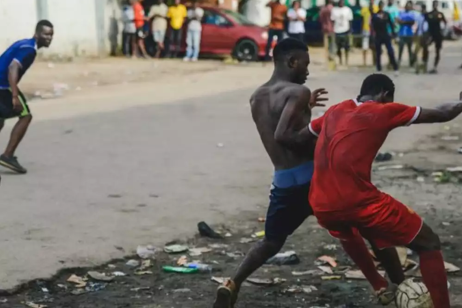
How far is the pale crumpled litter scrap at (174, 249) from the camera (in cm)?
647.3
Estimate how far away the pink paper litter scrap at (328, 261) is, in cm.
614.1
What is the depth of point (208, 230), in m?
6.871
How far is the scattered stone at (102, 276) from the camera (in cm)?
576.2
